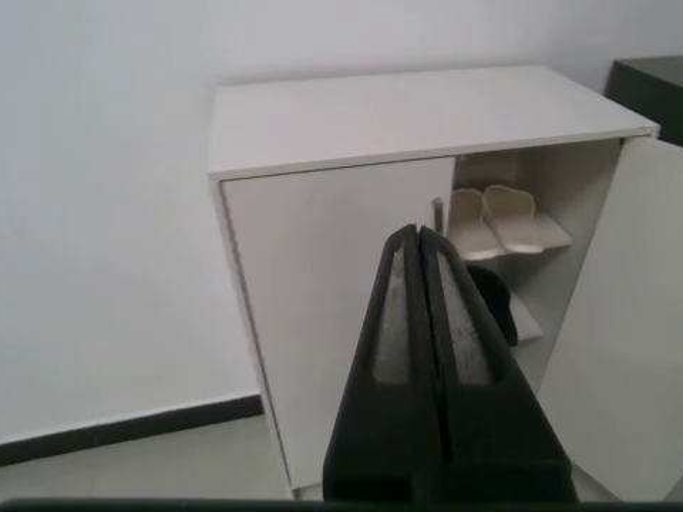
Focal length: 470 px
Of point 123,40 and the cabinet at pixel 410,115, which sits deeper in the scene?
A: the cabinet at pixel 410,115
B: point 123,40
B
Check whether point 306,454 lies at a greater depth than point 144,90.
A: No
B: Yes
B
Please compare point 201,235 and point 273,187 and say which is nearer to the camera.
A: point 273,187
B: point 201,235
A
